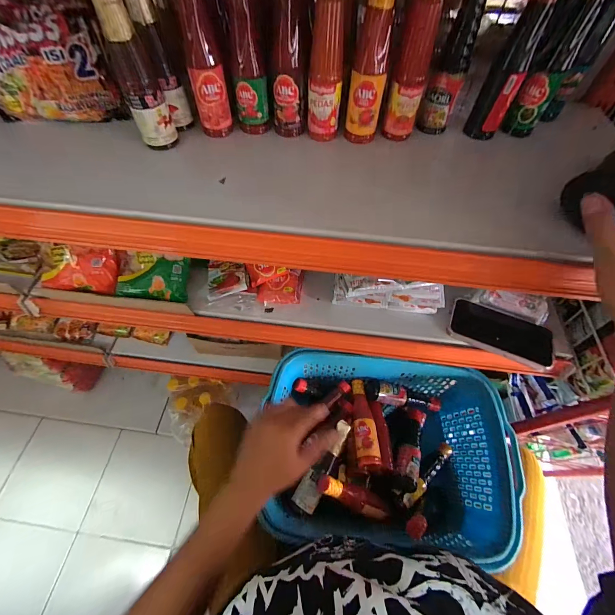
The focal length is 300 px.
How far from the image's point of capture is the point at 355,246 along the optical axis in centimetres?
31.0

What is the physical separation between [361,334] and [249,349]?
0.28 metres

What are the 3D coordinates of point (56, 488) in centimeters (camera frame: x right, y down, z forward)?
(-87.4, 62.9, 104.2)

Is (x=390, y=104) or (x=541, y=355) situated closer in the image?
(x=390, y=104)

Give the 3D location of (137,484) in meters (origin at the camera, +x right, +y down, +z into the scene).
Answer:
(-0.580, 0.605, 1.024)

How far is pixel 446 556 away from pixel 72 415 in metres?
1.31

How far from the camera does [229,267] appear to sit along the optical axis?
48.5cm

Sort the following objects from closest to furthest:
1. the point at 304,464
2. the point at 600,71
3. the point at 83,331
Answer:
the point at 304,464 → the point at 600,71 → the point at 83,331

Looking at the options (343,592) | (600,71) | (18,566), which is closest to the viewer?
(343,592)

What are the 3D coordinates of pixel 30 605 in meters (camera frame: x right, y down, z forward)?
(-0.855, 0.921, 0.925)

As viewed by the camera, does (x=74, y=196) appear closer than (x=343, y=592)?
No

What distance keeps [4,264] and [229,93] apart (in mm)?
496

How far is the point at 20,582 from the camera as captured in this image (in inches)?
36.89

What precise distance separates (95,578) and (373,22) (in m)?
1.52

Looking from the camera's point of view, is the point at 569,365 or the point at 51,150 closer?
the point at 51,150

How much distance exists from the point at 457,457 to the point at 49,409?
1.36 m

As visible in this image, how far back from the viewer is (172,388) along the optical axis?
2.847 ft

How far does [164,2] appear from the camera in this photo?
338 mm

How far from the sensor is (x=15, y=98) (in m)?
0.38

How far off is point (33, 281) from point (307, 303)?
1.560 ft

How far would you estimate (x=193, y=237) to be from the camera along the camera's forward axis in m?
0.32

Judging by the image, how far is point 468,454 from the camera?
547 mm

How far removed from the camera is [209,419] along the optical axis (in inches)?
24.28
